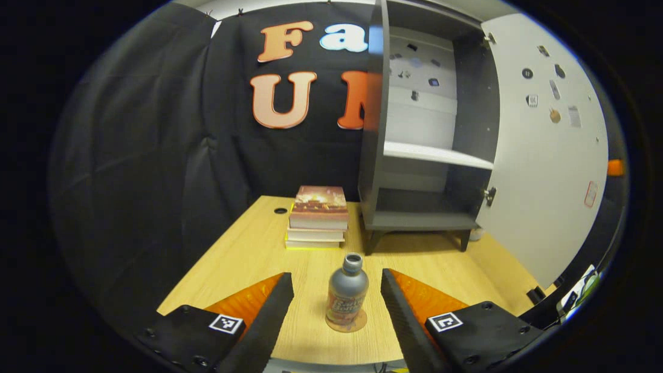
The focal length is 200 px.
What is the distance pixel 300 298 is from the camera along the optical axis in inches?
14.90

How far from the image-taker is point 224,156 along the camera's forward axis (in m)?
0.897

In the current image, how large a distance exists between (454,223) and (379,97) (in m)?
0.442

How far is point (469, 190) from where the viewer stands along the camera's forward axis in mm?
538

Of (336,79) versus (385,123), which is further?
(336,79)

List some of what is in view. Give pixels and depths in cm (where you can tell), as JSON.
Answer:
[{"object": "round coaster", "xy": [350, 327], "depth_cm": 29.2}, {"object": "dark grey cabinet", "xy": [426, 143]}, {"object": "white cabinet door", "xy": [544, 149]}, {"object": "grey bottle", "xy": [347, 291], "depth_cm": 24.4}]

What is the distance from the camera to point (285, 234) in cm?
64.3

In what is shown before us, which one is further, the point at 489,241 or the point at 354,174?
the point at 354,174

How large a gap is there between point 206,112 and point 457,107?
1149 mm

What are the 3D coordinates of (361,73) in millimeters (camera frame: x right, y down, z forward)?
(129, -574, 721)

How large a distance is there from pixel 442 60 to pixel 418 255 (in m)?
0.867

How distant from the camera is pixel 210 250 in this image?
503 mm

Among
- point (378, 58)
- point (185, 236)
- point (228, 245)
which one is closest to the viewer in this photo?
point (378, 58)

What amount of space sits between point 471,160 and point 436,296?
49.7cm

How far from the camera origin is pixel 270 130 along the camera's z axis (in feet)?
2.825

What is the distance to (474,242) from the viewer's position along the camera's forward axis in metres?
0.557

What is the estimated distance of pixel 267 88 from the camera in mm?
786

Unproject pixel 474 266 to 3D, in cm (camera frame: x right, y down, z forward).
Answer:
(44.9, 28.5, 43.5)
